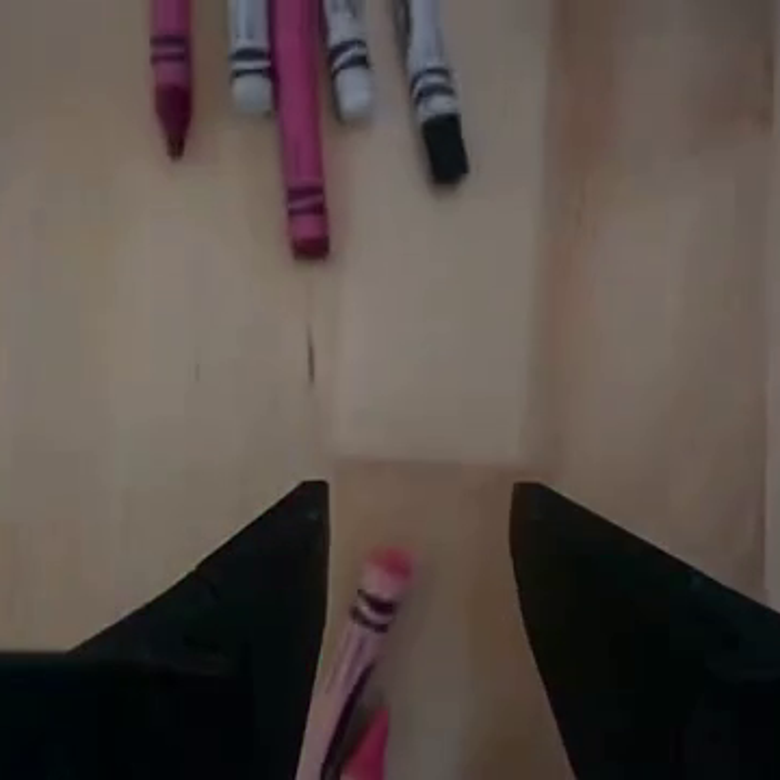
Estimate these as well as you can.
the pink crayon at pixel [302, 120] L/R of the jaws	left
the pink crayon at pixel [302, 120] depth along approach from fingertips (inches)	2.4
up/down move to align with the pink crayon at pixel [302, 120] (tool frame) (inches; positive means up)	2.3
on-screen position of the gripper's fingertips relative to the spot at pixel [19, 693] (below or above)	above
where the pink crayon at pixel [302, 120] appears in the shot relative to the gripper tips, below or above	above
